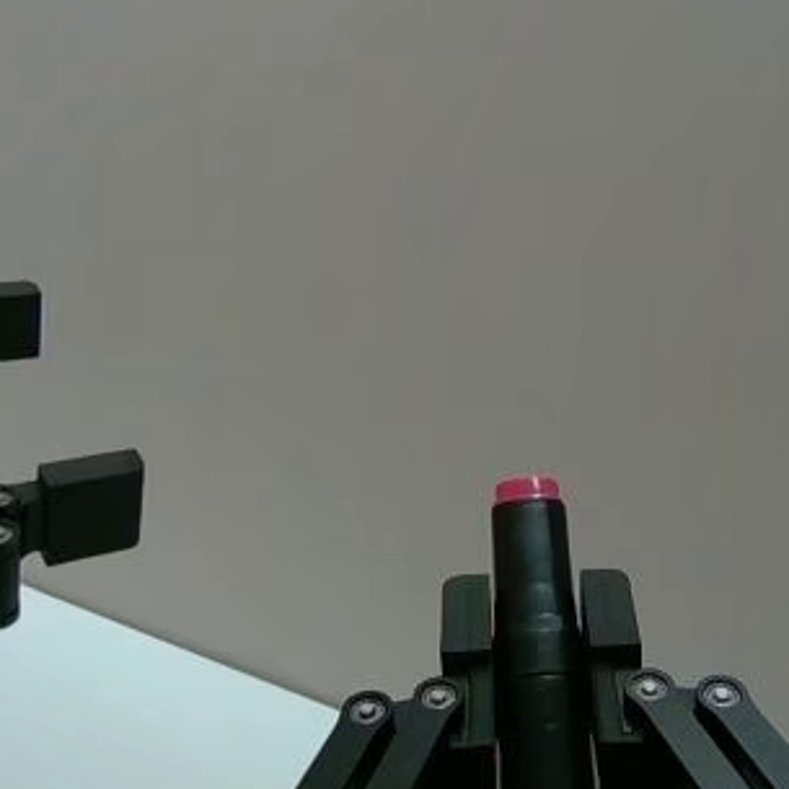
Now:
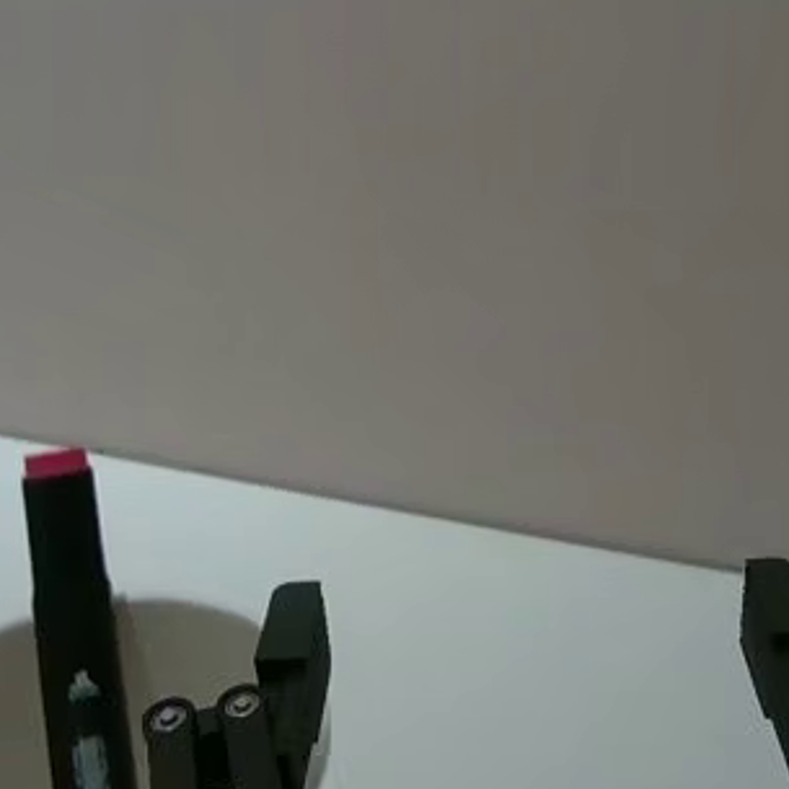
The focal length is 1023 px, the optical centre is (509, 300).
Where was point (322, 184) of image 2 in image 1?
[627, 432]
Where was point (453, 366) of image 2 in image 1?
[734, 662]
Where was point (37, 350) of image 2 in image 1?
[238, 553]
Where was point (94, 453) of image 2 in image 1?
[272, 684]
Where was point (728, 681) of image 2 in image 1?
out of view
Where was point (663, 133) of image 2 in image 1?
out of view
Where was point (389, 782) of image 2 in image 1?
out of view
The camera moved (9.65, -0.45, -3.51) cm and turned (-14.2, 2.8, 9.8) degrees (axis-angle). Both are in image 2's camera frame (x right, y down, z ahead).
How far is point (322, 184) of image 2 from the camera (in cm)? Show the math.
In image 1: (627, 432)
Lens distortion: small
Corrected for the turn = (627, 432) rotated by (14.2, -2.8, -9.8) degrees = (576, 161)
Parallax in x = 576 − 322 = 254 px
Pixels from centre = 576 − 509 = 67 px
Depth = (focal length × move right − pixels from centre × move ahead) / parallax = (1023 × 9.65 − 67 × (-3.51)) / 254 = (9871.95 − (-235.17)) / 254 = 10107.12 / 254 = 39.8 cm
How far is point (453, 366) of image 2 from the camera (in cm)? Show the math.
In image 1: (734, 662)
Lens distortion: small
Corrected for the turn = (734, 662) rotated by (14.2, -2.8, -9.8) degrees = (706, 358)
Parallax in x = 706 − 453 = 253 px
Pixels from centre = 706 − 509 = 197 px
Depth = (focal length × move right − pixels from centre × move ahead) / parallax = (1023 × 9.65 − 197 × (-3.51)) / 253 = (9871.95 − (-691.47)) / 253 = 10563.42 / 253 = 41.8 cm
